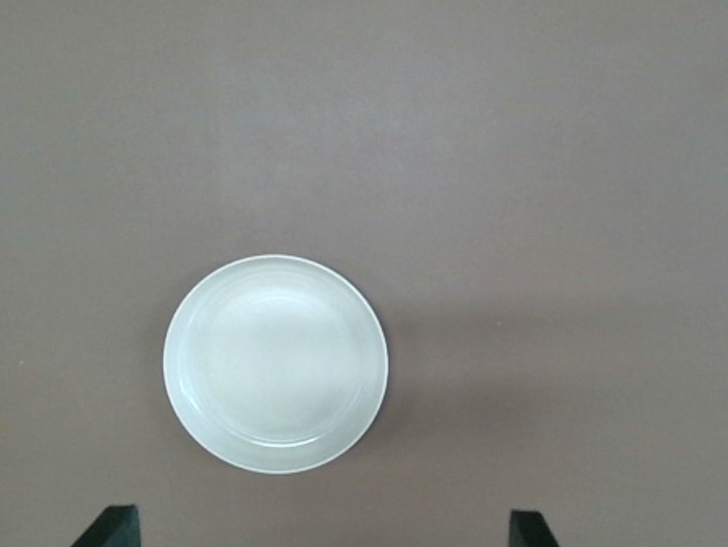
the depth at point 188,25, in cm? 54.8 centimeters.
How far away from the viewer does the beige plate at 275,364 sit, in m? Roughly 0.571 meters from the viewpoint.
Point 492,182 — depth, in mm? Its depth is about 557 millimeters.
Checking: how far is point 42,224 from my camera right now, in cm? Looks like 56.7 centimeters.
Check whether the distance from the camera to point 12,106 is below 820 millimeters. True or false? true
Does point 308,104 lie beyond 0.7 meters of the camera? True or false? false
